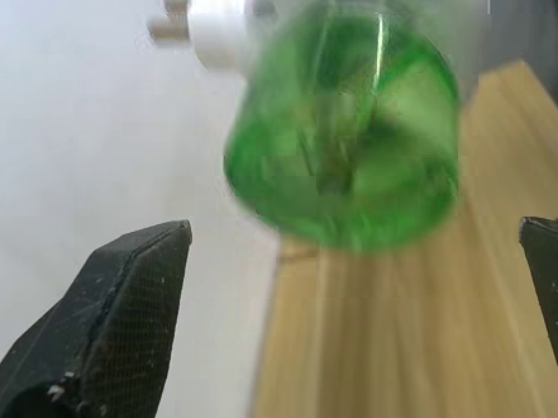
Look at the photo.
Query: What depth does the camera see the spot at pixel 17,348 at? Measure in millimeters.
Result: 66
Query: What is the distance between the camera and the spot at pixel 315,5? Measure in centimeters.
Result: 10.8
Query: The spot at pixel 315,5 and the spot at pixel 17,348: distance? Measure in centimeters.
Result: 8.6
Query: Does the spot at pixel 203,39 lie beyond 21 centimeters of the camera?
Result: nope
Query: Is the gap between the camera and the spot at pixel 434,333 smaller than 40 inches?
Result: yep
